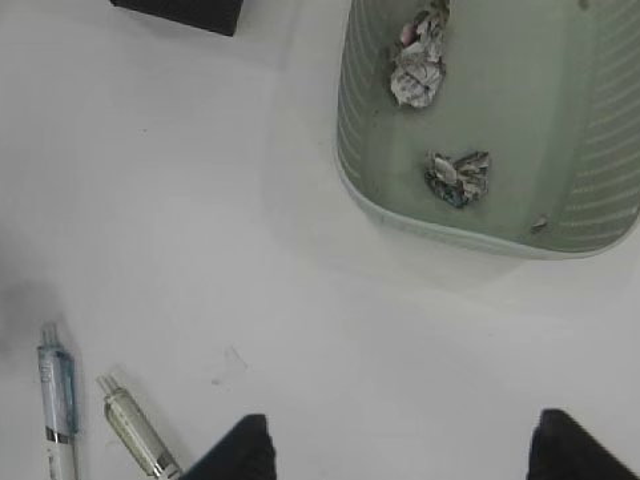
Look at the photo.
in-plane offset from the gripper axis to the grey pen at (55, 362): Left 7.1 in; down 4.2 in.
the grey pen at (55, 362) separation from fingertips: 11.7 in.
